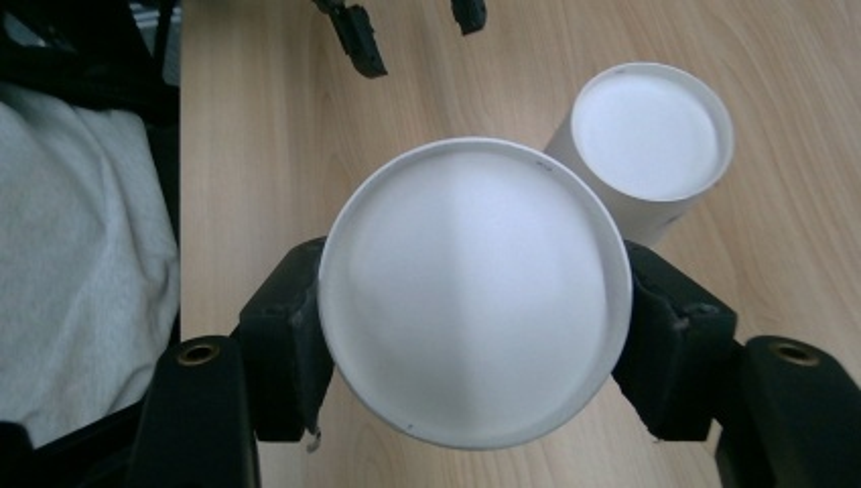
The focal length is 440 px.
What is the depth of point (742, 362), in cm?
6.6
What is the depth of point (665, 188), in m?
0.145
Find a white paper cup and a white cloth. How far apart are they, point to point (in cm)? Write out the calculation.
White paper cup: pixel (640, 139), depth ≈ 15.2 cm
White cloth: pixel (88, 242), depth ≈ 32.9 cm
Difference in the image plane ≈ 33.2 cm
Depth difference = 32.9 - 15.2 = 17.7 cm
Straight-line distance = √(difference in the image plane² + depth difference²) = √(33.2² + 17.7²) = 37.6 cm
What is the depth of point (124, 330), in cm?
30.0
